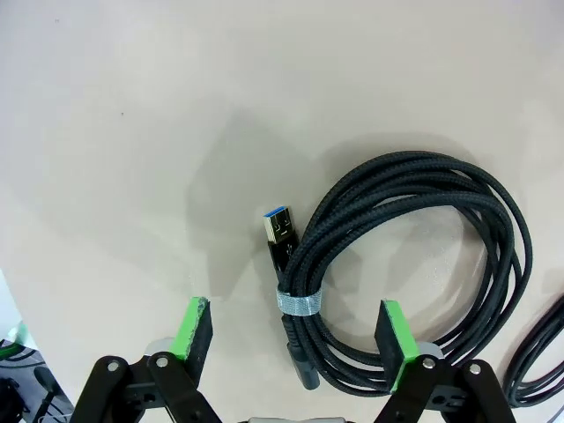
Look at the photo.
Input: What's the depth to the spot at [324, 67]?
(1) 1.6in
(2) 2.7in
(3) 0.9in
(4) 4.7in
Output: 4
Input: I'd like the distance from the camera to the spot at [220, 280].
(1) 1.4in
(2) 2.9in
(3) 13.4in
(4) 6.2in
Output: 4
Input: How far off is the spot at [220, 280] from the spot at [116, 185]?
(1) 2.8in
(2) 5.8in
(3) 25.3in
(4) 12.1in
Output: 1
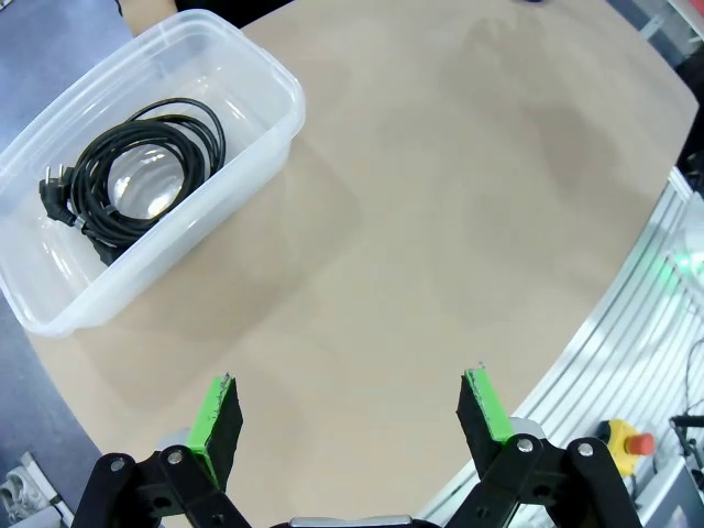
Input: What's the depth to the spot at [327, 487]?
(1) 14.4in
(2) 21.3in
Output: 1
Input: I'd like the distance from the camera to the spot at [385, 102].
(1) 2.1in
(2) 9.0in
(3) 4.3in
(4) 18.4in
Output: 4
Input: How far off is the spot at [327, 487] from the spot at [51, 28]?
(1) 48.9in
(2) 207.5in
(3) 100.7in
(4) 427.6in
Output: 3
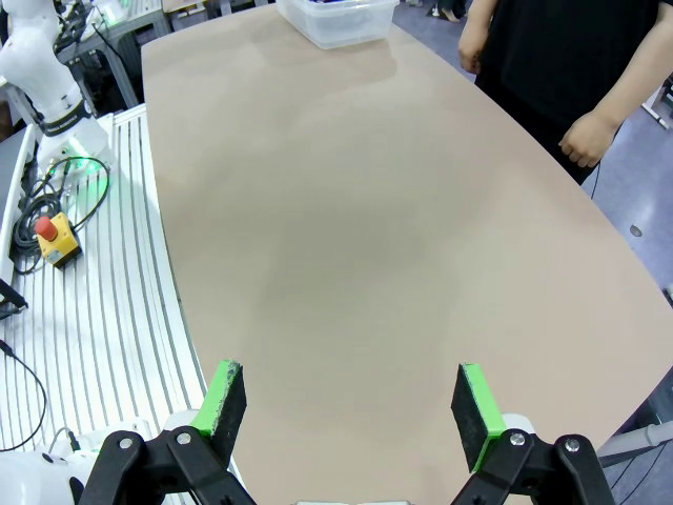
Input: What's the depth to the spot at [553, 163]?
(1) 35.8in
(2) 60.1in
(3) 12.8in
(4) 21.4in
Output: 4
Input: I'd like the distance from the camera to the spot at [573, 298].
(1) 16.5in
(2) 4.0in
(3) 8.1in
(4) 33.8in
Output: 1
Input: How far off is the spot at [348, 33] from the spot at [573, 298]?
(1) 167.7in
(2) 89.5in
(3) 25.5in
(4) 47.8in
Output: 3
